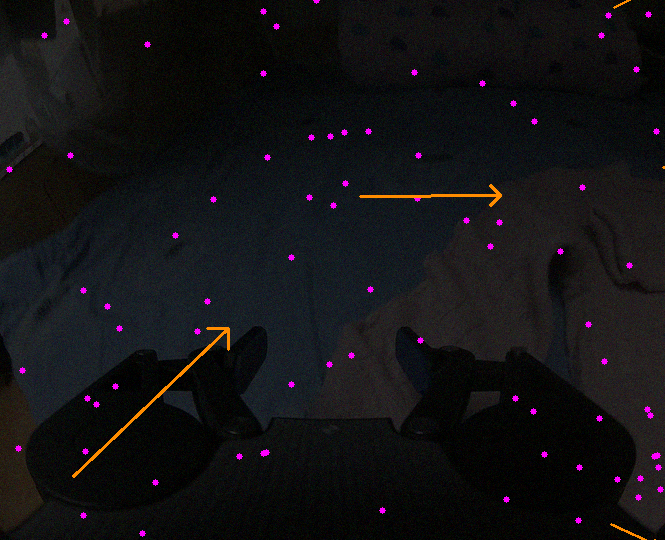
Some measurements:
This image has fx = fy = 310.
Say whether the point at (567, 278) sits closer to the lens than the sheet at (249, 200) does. Yep.
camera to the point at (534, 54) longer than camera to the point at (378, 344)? Yep.
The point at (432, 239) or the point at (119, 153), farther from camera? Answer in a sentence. As for the point at (432, 239) and the point at (119, 153), the farther away is the point at (119, 153).
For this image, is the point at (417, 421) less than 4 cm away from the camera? Nope.
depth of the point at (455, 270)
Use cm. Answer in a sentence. From the viewpoint of this photo, the point at (455, 270) is 23.2 cm away.
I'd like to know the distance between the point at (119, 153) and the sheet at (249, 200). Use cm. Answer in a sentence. The point at (119, 153) and the sheet at (249, 200) are 54.9 cm apart.
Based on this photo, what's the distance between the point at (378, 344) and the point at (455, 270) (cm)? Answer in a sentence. The real-world distance between the point at (378, 344) and the point at (455, 270) is approximately 8.4 cm.
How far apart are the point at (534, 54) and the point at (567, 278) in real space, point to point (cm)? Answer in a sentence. The real-world distance between the point at (534, 54) and the point at (567, 278) is approximately 66.9 cm.
